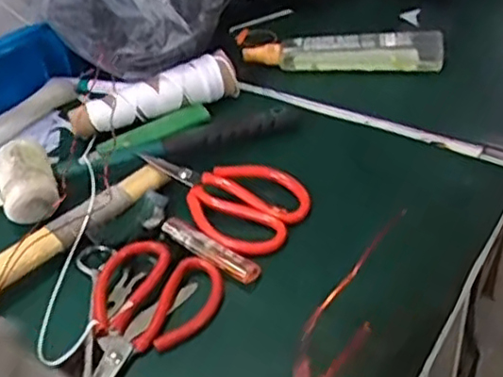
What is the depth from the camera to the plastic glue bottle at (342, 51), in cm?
75.5
